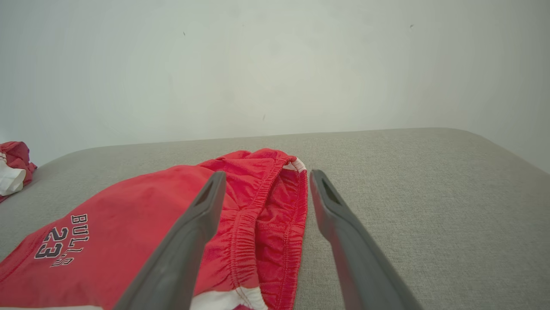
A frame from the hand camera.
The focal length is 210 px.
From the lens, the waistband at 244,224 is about 6.9 in away.
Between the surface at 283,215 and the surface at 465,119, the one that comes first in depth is the surface at 283,215.
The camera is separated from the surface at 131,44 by 22.8 in.
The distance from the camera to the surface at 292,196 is 10.1 in.
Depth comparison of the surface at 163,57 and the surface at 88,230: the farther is the surface at 163,57.
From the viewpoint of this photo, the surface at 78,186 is 14.1 in away.
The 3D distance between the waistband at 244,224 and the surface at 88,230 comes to 7.9 in.
